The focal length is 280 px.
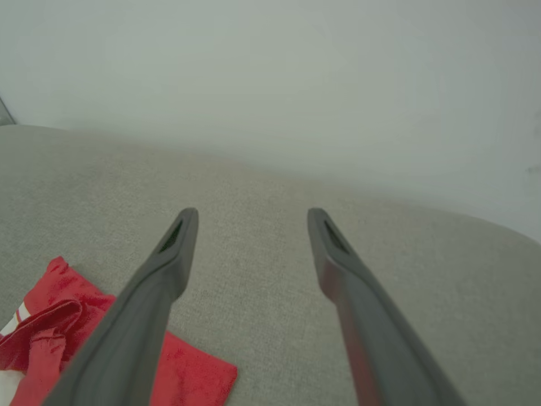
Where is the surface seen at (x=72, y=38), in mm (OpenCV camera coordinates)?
(-468, -391, 595)

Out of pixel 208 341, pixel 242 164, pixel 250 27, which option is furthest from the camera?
pixel 242 164

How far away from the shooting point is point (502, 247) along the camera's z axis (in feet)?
1.297

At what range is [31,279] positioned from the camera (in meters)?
0.282

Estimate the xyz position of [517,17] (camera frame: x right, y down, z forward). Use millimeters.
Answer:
(346, -259, 389)

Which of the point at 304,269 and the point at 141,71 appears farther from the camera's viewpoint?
the point at 141,71

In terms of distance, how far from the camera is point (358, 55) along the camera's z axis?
0.472m

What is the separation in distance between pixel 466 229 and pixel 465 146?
7.38 inches

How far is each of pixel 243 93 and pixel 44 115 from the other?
70.0 centimetres

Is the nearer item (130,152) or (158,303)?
(158,303)

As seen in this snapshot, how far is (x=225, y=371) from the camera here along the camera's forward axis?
0.235m

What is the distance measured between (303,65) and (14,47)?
78.8 cm

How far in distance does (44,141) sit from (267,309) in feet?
1.851

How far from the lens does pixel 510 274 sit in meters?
0.359

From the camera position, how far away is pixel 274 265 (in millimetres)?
323

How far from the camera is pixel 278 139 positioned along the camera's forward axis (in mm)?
615

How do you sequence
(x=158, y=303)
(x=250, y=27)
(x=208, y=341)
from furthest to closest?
(x=250, y=27) → (x=208, y=341) → (x=158, y=303)

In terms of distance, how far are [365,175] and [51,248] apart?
1.873ft

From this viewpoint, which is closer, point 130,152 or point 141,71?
point 130,152

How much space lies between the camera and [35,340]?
0.649 ft

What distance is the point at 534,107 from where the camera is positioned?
45.1cm

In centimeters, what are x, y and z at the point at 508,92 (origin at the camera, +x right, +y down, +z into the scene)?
(37.4, -17.5, 44.7)

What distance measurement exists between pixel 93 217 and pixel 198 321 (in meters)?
0.214
